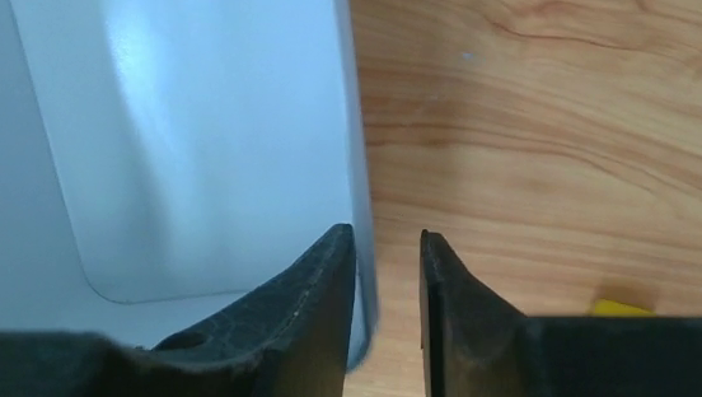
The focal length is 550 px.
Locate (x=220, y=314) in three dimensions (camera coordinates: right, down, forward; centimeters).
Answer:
(-2.0, 1.8, 9.0)

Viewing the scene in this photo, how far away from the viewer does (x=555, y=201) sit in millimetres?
186

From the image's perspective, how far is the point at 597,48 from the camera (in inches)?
6.71

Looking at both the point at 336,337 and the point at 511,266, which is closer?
the point at 336,337

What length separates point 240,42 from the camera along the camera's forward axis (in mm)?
172

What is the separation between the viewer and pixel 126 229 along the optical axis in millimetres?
192

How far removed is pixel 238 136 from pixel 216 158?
0.010 meters

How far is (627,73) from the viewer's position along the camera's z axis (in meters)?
0.172

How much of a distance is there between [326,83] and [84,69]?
0.244 feet

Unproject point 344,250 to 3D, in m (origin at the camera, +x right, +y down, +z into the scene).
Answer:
(-0.001, 0.012, 0.132)

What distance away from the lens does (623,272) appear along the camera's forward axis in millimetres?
194

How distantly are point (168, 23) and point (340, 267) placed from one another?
0.323 feet

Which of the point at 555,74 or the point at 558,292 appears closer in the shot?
the point at 555,74

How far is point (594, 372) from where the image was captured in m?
0.031

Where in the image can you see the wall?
[363, 188]

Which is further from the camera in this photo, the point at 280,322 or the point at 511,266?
the point at 511,266

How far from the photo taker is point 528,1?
0.167 meters

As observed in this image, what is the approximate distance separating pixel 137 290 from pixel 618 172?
17.2cm
